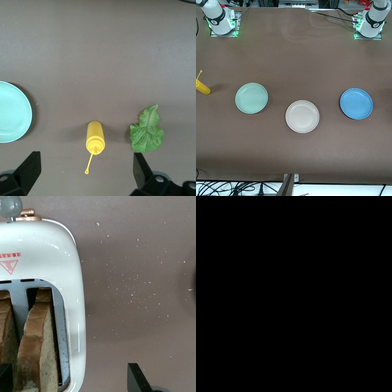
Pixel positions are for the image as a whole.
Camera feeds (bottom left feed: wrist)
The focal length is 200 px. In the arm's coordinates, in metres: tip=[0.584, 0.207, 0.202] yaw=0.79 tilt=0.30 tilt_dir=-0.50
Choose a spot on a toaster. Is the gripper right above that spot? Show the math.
Toaster: at (15, 266)
Spot straight below the gripper: (69, 335)
Gap right in the picture: about -0.045 m
Gap up in the picture: about 0.077 m
Picture right, in the arm's axes = (cos(yaw), sin(yaw)) = (cos(0.79), sin(0.79)) = (0.704, 0.710)
Picture up, in the arm's axes = (-sin(yaw), cos(yaw)) = (-0.710, 0.704)
Move = gap right * picture right + gap up * picture up = -0.045 * (0.704, 0.710) + 0.077 * (-0.710, 0.704) = (-0.086, 0.022) m
Goal = tip + move = (0.584, 0.207) + (-0.086, 0.022) = (0.498, 0.229) m
Length of the move = sqrt((-0.086)^2 + 0.022^2) = 0.089 m
Lined up (within 0.02 m)? 0.089 >= 0.02, so no
